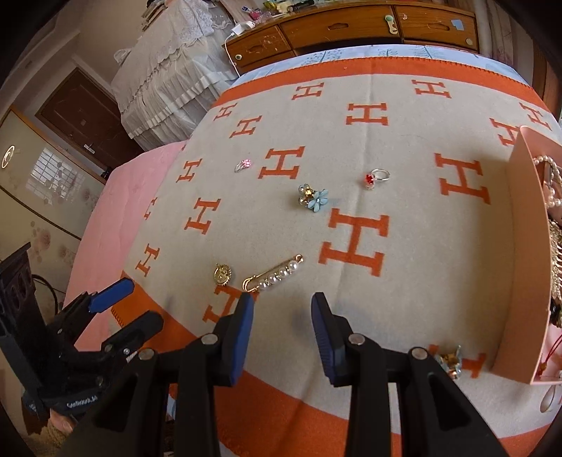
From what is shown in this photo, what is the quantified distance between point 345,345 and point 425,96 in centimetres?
26.9

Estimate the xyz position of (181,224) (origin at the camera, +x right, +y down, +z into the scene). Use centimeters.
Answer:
(-12.8, -2.3, 25.2)

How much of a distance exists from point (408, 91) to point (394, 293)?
23.7 cm

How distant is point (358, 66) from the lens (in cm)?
23.7

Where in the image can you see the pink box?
(523, 253)

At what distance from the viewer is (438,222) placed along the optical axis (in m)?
0.12

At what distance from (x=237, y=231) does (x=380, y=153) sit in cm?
15.0

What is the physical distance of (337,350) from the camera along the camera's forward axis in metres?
0.07

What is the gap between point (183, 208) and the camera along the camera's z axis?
26.3cm

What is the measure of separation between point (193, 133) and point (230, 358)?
43.0 centimetres

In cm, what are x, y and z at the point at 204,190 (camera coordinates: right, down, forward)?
(-9.8, -6.7, 25.6)

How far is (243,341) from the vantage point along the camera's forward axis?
8.3 cm

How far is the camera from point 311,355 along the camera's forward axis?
0.13 metres

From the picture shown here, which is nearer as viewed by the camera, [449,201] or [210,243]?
[449,201]

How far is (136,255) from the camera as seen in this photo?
287 millimetres

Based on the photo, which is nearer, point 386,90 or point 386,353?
point 386,353

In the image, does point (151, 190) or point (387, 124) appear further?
point (151, 190)

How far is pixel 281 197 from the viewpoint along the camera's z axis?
0.631 feet
